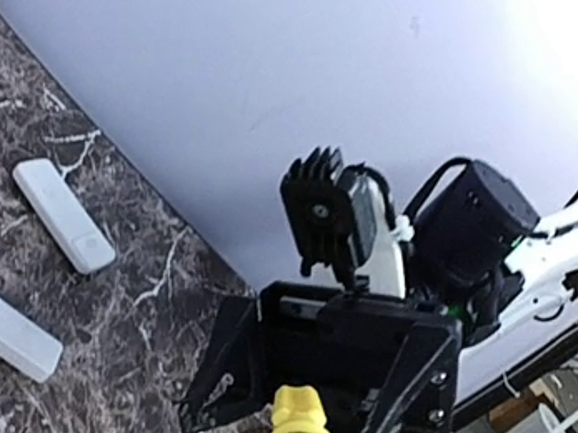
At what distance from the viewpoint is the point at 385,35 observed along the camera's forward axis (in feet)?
2.303

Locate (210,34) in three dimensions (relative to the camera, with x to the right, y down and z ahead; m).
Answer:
(-0.106, -0.244, 0.739)

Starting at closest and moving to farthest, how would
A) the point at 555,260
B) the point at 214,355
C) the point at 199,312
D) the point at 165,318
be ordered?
the point at 214,355 → the point at 555,260 → the point at 165,318 → the point at 199,312

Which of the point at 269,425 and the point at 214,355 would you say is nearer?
the point at 214,355

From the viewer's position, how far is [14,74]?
0.645 m

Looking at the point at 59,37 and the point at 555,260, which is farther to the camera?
the point at 59,37

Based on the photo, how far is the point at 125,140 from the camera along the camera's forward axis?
31.80 inches

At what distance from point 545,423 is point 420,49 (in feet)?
1.871

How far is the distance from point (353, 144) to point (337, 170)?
0.516m

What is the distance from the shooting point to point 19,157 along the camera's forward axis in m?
0.564

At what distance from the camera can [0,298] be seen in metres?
0.436

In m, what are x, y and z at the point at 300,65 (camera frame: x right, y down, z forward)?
(0.015, -0.198, 0.734)

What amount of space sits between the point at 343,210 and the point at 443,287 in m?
0.116

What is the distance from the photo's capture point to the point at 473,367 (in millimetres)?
849

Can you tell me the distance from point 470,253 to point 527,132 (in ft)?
1.517

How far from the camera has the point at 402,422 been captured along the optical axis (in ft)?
0.834

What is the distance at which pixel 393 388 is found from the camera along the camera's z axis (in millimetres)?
226

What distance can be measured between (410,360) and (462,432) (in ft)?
2.756

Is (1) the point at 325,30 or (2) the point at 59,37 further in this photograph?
(2) the point at 59,37

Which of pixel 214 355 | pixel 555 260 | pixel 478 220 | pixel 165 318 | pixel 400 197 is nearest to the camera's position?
pixel 214 355

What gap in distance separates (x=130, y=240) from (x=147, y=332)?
0.403 ft

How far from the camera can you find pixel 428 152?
743 millimetres

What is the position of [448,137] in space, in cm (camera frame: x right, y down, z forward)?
(21.2, -10.3, 73.2)
